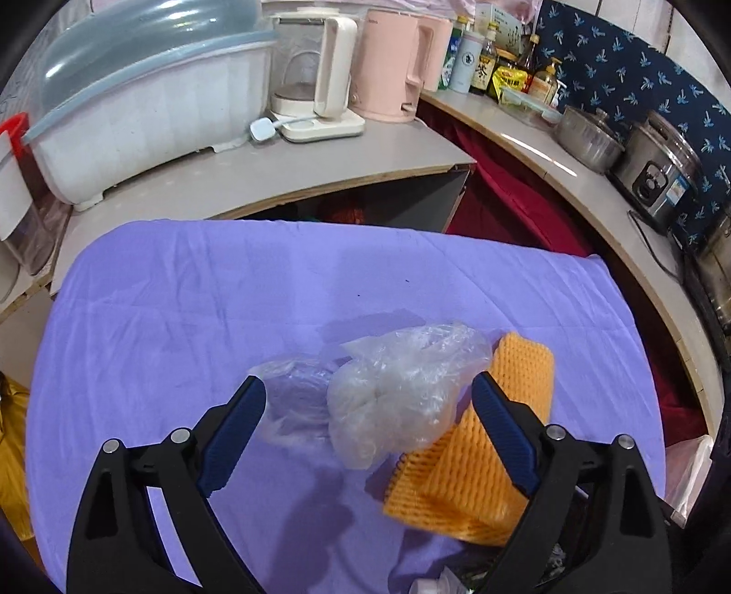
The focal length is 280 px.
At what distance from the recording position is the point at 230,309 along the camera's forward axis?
0.580ft

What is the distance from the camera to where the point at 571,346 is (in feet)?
0.68

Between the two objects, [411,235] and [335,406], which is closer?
[335,406]

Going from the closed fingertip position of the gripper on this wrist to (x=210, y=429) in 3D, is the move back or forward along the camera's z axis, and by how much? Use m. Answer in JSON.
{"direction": "back", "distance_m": 0.061}

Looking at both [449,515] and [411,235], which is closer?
[449,515]

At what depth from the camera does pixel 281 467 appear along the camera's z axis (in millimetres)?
130

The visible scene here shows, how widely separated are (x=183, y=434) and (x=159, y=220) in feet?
0.77

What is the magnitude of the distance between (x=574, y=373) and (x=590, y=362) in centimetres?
3.2

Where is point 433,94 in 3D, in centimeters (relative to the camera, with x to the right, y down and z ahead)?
(15.0, -45.6, 50.1)

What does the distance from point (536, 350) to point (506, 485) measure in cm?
10.6

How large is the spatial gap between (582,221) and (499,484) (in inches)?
17.36

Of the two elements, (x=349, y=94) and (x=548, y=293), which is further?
(x=349, y=94)

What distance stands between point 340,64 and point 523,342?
15.74 inches

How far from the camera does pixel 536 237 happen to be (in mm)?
440

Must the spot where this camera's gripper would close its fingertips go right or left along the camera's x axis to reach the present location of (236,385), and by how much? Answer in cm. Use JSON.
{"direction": "left", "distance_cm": 7.8}

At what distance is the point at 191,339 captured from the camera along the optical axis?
160 millimetres

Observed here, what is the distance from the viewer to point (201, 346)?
0.16m

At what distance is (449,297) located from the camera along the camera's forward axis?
21.4 centimetres

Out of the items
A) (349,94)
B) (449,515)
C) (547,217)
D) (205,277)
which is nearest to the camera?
(449,515)

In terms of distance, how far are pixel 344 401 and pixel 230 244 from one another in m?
0.16

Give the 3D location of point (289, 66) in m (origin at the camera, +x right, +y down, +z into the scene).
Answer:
(-0.157, -0.467, 0.412)

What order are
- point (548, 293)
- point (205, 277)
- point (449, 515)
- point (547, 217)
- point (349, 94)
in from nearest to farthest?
point (449, 515) < point (205, 277) < point (548, 293) < point (547, 217) < point (349, 94)

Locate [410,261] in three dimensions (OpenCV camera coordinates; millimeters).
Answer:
(35, -29, 228)

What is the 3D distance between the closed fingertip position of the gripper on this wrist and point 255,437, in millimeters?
78

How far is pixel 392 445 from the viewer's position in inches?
4.70

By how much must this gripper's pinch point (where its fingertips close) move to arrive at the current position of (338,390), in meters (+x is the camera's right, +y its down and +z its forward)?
(-0.013, 0.011, 0.001)

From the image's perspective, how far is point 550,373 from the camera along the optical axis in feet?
0.56
